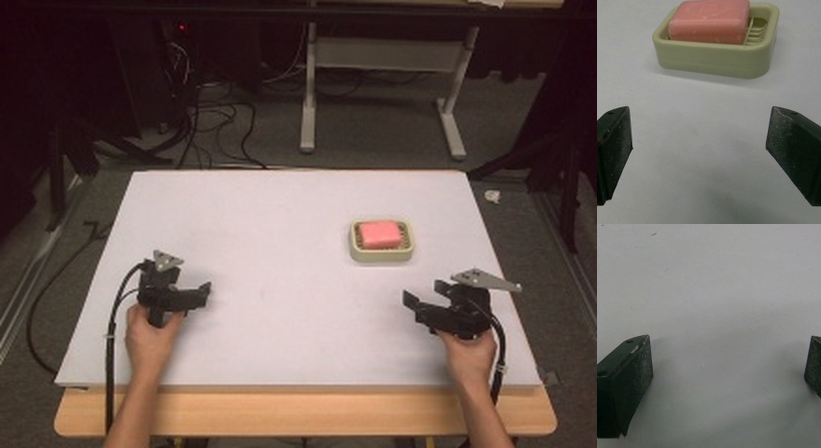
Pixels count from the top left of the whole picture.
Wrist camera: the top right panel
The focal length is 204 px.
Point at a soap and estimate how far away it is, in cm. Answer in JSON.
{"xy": [710, 21], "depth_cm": 19.2}
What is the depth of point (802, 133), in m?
0.08
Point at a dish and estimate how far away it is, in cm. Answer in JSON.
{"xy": [718, 56], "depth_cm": 19.0}
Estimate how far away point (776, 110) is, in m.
0.10
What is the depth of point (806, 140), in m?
0.08
